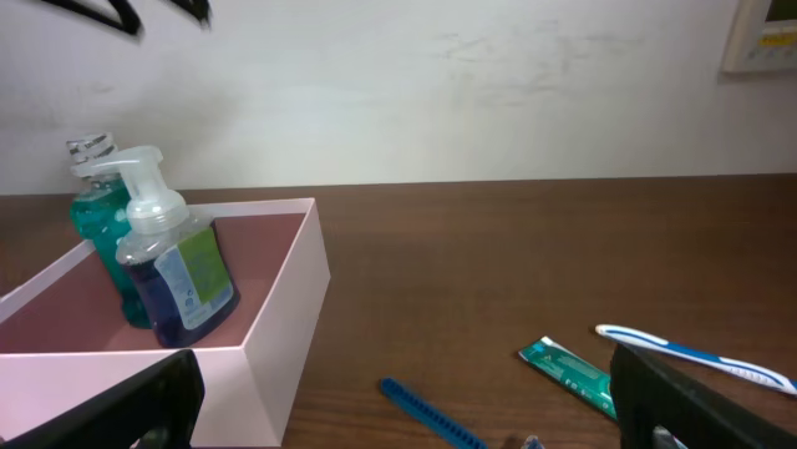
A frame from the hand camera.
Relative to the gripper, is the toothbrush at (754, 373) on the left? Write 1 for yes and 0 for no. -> 0
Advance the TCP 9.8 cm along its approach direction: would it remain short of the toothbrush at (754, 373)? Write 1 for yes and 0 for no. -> 1
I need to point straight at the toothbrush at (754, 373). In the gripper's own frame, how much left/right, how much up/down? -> 24.6 cm right and 13.7 cm down
